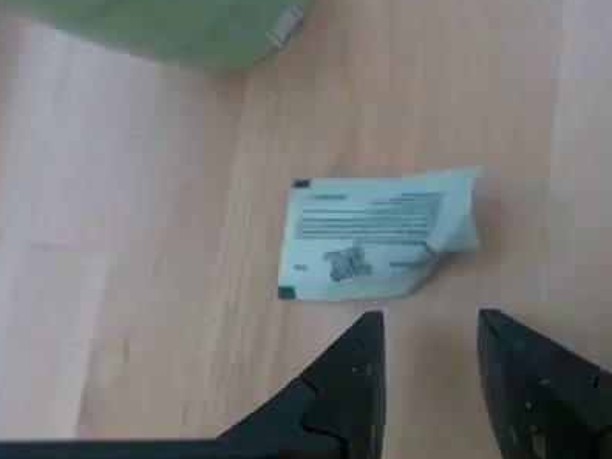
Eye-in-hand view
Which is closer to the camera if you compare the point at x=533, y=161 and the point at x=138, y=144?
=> The point at x=533, y=161.
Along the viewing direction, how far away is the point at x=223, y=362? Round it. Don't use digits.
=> Fifteen centimetres.
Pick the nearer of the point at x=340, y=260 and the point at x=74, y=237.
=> The point at x=340, y=260.
